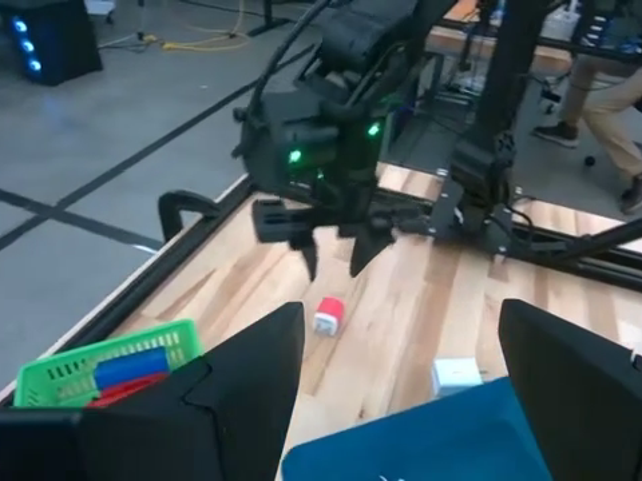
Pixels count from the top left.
**In this image, would the small white block at column 455, row 374 be right or left of the basket at column 58, row 378?**
Right.

**Would the fingertips undershoot the small white block at column 455, row 374 if the gripper advanced 100 mm? True or false?**
True.

**Picture the gripper moving 310 mm forward the way it points: would its fingertips end up past the basket at column 58, row 378? True or false?**
True.

